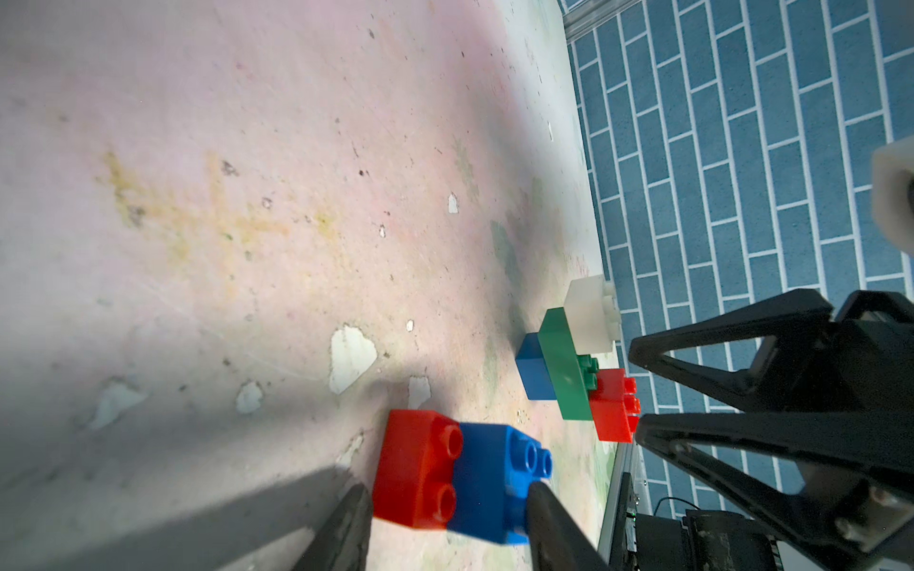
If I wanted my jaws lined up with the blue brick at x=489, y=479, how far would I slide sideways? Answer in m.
Right: 0.012 m.
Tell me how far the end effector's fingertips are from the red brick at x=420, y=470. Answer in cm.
1.1 cm.
